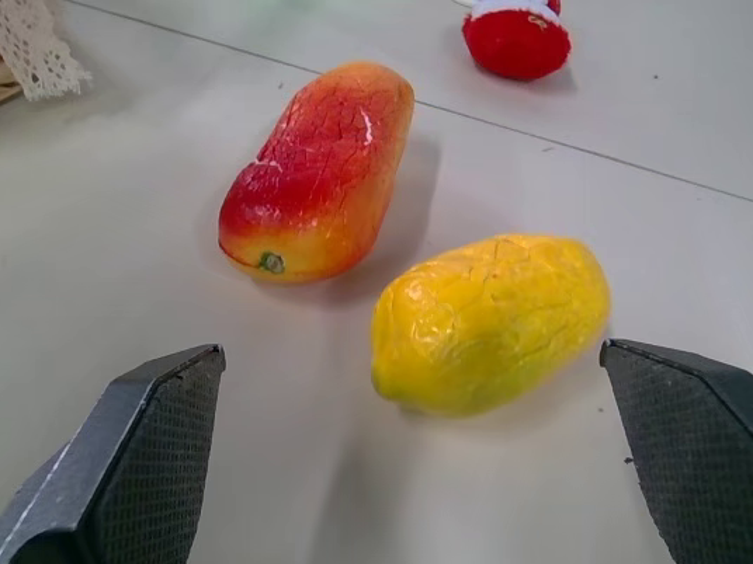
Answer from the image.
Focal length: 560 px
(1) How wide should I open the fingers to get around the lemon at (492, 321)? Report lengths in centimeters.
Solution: 4.7
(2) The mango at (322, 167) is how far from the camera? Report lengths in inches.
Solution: 7.2
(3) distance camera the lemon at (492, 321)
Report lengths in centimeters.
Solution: 14.8
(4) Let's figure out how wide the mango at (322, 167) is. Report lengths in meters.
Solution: 0.049
